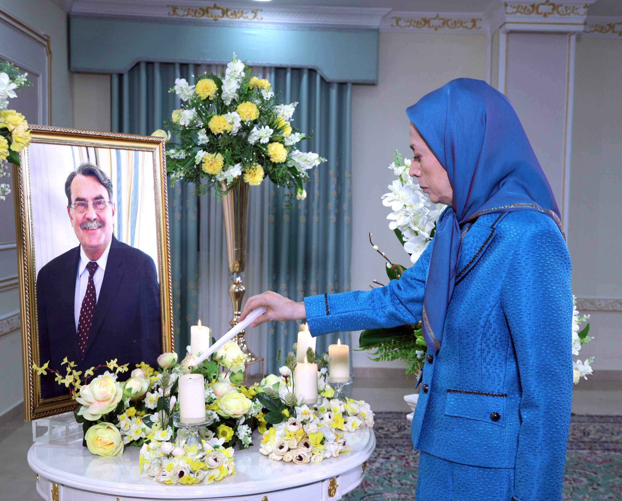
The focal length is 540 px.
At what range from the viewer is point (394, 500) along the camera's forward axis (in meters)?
2.73

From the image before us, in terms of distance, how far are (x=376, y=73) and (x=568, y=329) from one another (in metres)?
3.85

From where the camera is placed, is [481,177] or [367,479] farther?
[367,479]

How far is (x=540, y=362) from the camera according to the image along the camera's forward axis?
1.04m

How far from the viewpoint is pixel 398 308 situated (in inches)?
52.1

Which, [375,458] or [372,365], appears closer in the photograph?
[375,458]

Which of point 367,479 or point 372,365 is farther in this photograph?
point 372,365

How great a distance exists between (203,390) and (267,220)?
336 centimetres

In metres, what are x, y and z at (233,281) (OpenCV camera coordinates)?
(-0.45, 0.18, 3.15)

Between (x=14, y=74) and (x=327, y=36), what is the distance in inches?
137

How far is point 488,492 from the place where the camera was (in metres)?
1.11

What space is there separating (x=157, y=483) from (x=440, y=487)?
0.63 metres

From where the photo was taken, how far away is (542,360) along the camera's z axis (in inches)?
41.0

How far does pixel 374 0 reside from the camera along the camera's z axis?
430 cm

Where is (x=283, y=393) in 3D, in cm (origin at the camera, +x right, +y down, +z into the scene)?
(-7, 39, 148)

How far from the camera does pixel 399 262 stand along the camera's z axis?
4867 mm

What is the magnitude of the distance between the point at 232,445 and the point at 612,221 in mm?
4531

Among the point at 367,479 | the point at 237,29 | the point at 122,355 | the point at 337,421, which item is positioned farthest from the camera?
the point at 237,29

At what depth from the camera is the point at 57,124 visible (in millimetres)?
4344

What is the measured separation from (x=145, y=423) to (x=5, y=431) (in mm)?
2596

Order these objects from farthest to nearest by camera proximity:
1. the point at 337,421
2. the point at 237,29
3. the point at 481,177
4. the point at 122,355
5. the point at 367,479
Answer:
the point at 237,29 > the point at 367,479 > the point at 122,355 > the point at 337,421 > the point at 481,177

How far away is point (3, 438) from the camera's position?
3336 millimetres

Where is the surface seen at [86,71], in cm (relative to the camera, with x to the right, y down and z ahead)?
(-182, -145, 440)
